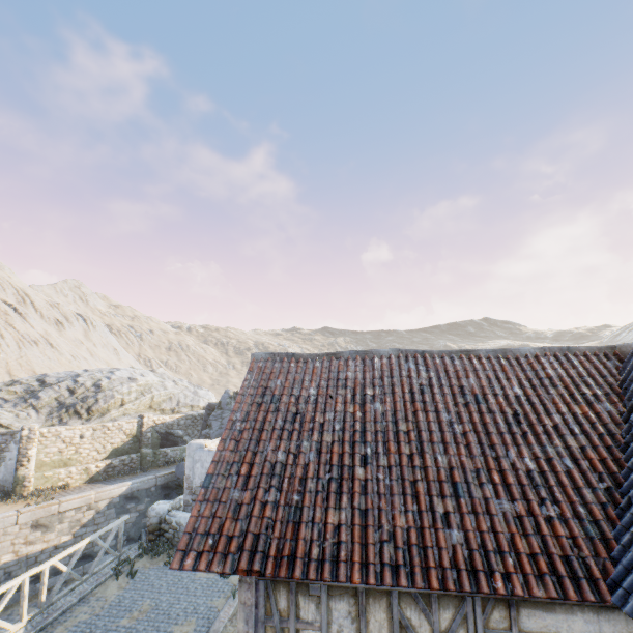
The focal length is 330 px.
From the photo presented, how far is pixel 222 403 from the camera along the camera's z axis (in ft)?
75.7

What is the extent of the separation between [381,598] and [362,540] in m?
0.64

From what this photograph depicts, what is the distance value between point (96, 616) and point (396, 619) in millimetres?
7910

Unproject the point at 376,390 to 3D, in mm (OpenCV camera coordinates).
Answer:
(1201, 1491, 6554)

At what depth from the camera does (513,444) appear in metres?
5.31

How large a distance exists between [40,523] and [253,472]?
15510 mm

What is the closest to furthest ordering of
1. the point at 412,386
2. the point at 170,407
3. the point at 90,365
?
the point at 412,386, the point at 170,407, the point at 90,365

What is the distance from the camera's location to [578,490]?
461cm

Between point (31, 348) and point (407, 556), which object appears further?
point (31, 348)

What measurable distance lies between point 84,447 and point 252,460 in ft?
60.9

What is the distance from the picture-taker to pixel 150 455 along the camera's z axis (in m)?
20.8

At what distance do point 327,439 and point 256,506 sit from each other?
5.09 ft

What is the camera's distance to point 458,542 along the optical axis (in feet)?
13.9

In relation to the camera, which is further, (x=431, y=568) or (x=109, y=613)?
(x=109, y=613)

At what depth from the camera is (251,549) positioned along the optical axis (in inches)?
177

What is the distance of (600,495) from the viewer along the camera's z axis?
4486 mm

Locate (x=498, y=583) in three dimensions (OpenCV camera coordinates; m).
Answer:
(2.15, 3.16, 3.83)

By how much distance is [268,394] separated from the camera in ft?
22.5

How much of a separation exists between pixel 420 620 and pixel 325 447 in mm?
2481

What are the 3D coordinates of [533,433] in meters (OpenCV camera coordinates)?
(3.61, 1.97, 5.44)

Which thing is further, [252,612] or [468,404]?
[468,404]

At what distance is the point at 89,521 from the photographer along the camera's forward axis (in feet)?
51.9

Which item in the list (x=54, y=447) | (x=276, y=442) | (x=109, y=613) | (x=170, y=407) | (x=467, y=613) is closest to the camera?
(x=467, y=613)
